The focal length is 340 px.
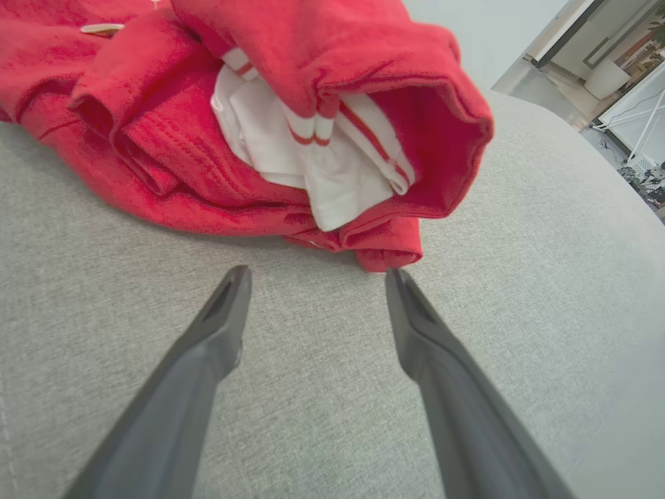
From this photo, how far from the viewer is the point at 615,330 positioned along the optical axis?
12.90 inches

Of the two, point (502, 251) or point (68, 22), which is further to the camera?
point (502, 251)

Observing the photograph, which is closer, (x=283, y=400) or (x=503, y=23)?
(x=283, y=400)

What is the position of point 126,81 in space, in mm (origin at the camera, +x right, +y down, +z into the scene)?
(-85, -69, 131)

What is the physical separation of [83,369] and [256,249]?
0.308 ft

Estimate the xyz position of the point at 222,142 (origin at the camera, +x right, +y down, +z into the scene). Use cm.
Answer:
(-5.0, -4.9, 15.1)

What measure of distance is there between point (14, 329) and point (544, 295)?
13.66 inches

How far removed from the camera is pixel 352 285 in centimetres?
19.8

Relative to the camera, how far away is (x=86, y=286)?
143 millimetres

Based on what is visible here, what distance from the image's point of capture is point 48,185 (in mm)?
162

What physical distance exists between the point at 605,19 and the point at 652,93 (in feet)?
3.751

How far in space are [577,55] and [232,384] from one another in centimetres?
475.8

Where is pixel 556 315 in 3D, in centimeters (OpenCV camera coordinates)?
(18.0, 5.3, 28.4)

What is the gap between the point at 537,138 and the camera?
21.06 inches

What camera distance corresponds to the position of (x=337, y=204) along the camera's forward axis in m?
0.150

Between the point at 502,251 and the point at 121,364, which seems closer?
the point at 121,364

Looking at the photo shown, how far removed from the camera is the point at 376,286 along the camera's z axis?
205 mm

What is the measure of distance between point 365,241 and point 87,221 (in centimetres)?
13.9

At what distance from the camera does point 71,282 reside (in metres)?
0.143

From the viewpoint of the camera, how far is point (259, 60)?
4.55 inches

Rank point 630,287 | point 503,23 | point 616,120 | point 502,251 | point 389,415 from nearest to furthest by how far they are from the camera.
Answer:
point 389,415
point 502,251
point 630,287
point 503,23
point 616,120

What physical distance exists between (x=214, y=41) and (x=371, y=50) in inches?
3.31

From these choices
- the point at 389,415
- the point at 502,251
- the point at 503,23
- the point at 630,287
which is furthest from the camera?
the point at 503,23
